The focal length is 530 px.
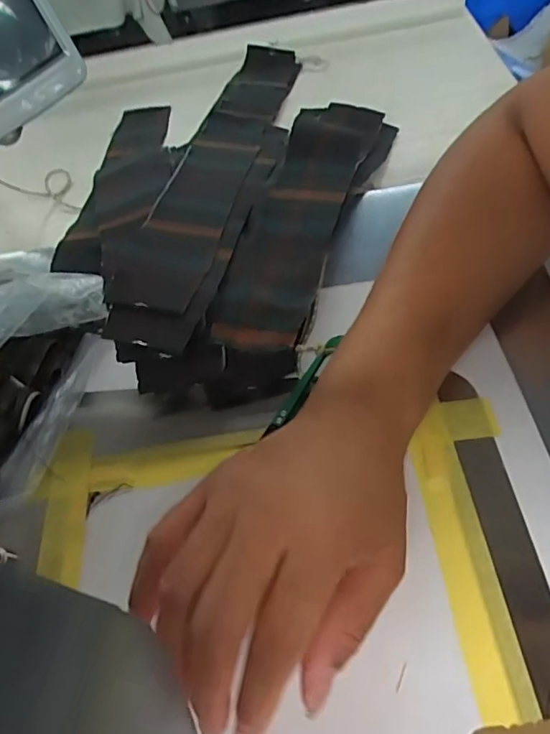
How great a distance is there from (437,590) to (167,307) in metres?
0.21

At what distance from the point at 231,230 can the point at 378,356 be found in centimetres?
17.5

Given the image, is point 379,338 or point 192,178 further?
point 192,178

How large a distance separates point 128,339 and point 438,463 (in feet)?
0.62

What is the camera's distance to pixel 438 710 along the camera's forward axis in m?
0.22

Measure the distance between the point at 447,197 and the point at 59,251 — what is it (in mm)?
299

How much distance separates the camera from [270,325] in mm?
327

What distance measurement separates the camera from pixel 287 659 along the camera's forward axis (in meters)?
0.19

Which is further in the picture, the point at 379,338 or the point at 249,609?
the point at 379,338

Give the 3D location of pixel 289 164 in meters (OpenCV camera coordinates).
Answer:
(0.012, -0.161, 0.421)

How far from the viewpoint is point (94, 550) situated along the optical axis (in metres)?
0.28

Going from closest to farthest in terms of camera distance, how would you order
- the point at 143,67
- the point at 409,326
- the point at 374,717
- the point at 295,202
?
the point at 374,717 < the point at 409,326 < the point at 295,202 < the point at 143,67

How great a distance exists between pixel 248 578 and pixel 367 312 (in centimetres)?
16.1

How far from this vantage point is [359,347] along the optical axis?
0.27 m

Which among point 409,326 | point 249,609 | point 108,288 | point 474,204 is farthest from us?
point 108,288

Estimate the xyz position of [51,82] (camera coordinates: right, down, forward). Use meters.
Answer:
(-0.181, -0.230, 0.427)

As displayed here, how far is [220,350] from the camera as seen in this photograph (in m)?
0.32

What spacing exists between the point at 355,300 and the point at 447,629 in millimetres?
207

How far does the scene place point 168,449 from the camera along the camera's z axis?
1.016ft

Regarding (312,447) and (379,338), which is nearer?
(312,447)

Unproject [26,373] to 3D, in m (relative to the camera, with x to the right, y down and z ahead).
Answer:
(-0.159, 0.004, 0.337)

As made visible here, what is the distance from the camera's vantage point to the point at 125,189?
1.513ft

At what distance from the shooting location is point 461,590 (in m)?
0.25
